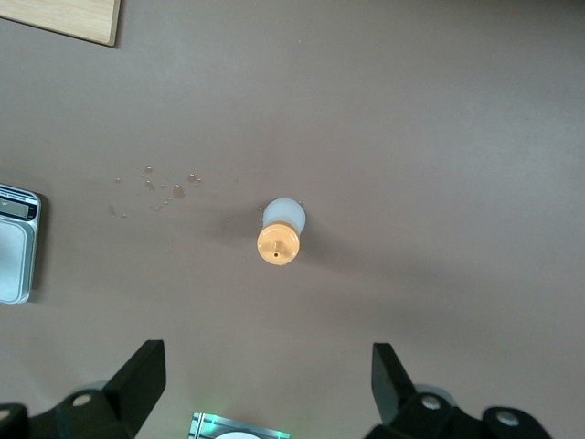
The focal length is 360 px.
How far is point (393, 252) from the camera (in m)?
0.61
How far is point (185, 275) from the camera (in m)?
0.62
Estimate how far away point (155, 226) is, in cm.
60.7
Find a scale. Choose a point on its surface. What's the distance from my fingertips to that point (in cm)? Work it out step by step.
Where the fingertips would meet: pixel (271, 349), depth ≈ 16.4 cm
Scale: pixel (19, 203), depth ≈ 58.2 cm
Ahead = object depth - fingertip depth = 58.2 - 16.4 = 41.8 cm
Right of the fingertips ≈ -44.6 cm
Down from the fingertips ≈ -8.9 cm
Total distance = √(ahead² + right² + down²) = √(41.8² + (-44.6)² + (-8.9)²) = 61.8 cm
